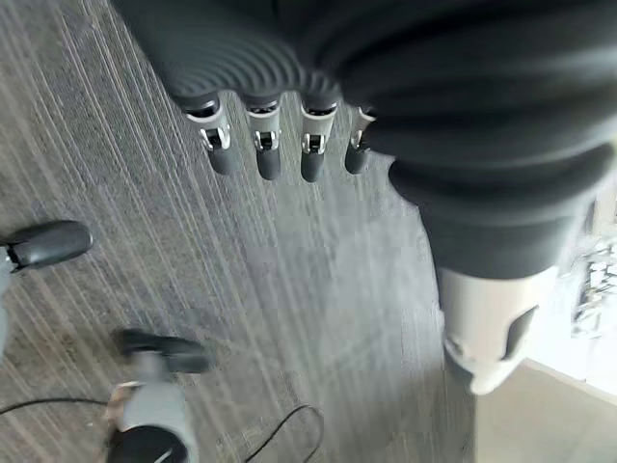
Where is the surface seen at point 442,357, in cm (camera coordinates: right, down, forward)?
(58.0, 49.8, 137.3)

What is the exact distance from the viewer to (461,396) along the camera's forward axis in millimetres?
1569

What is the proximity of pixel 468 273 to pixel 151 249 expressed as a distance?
652 mm

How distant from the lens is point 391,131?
6.2cm

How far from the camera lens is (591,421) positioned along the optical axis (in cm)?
116.5

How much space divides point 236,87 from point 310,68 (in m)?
0.024

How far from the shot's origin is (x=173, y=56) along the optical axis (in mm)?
70

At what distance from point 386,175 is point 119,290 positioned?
75.6 centimetres

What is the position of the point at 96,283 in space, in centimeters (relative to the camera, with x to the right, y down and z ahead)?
(-40.9, 6.7, 57.2)

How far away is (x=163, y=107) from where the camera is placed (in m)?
0.566

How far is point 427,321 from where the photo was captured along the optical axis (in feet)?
4.077

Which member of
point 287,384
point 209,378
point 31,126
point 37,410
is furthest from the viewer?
point 287,384

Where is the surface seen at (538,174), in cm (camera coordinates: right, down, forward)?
(3.7, -1.2, 5.0)

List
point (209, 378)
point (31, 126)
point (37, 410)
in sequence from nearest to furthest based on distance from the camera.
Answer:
point (31, 126), point (37, 410), point (209, 378)

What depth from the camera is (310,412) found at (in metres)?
0.967

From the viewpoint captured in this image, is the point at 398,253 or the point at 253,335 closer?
the point at 253,335

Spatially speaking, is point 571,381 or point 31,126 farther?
point 571,381

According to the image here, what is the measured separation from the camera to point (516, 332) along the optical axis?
0.068 metres

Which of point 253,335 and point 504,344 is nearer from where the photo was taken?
point 504,344

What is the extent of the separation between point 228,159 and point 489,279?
0.135m

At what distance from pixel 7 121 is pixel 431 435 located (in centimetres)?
182.3

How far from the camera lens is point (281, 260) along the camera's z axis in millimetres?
787

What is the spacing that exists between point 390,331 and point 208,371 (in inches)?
25.94
